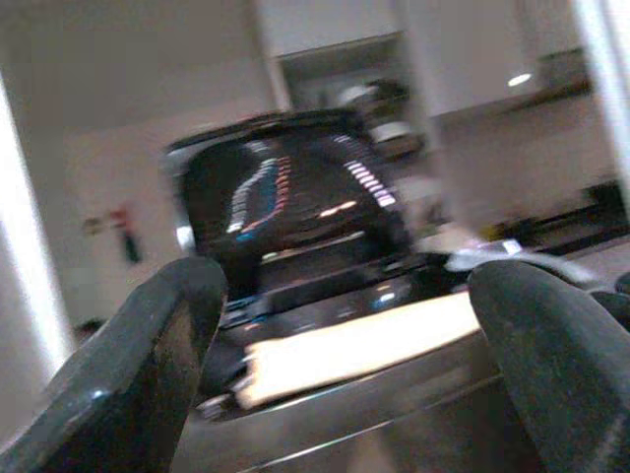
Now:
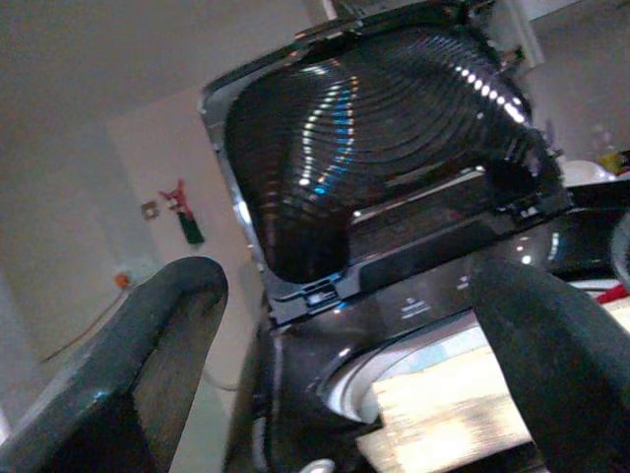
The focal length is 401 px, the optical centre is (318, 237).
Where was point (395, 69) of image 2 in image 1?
[310, 157]
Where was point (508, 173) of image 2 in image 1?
[378, 238]
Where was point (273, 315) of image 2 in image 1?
hidden
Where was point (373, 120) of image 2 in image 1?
[290, 191]
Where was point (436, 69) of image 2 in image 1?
[338, 161]
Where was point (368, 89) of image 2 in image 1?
[290, 168]
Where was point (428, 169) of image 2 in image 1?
[324, 230]
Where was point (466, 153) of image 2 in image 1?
[349, 221]
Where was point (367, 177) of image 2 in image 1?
[281, 230]
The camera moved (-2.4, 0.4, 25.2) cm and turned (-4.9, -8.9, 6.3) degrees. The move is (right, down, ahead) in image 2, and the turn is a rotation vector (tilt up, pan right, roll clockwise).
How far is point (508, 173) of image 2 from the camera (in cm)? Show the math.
Same point in image 1: (378, 238)
Lens distortion: small
Without the rotation = (378, 238) rotated by (4.9, 8.9, -6.3) degrees = (442, 193)
Disparity in x = 442 − 508 = -66 px
Pixels from centre = 442 − 318 = 124 px
Depth = (focal length × move right − pixels from centre × move ahead) / disparity = (401 × (-2.4) − 124 × 25.2) / (-66) = (-962.4 − 3124.8) / (-66) = -4087.2 / (-66) = 61.9 cm
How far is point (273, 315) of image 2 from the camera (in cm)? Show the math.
Same point in image 1: hidden, so can't triangulate
Depth by eye ≈ 60.3 cm
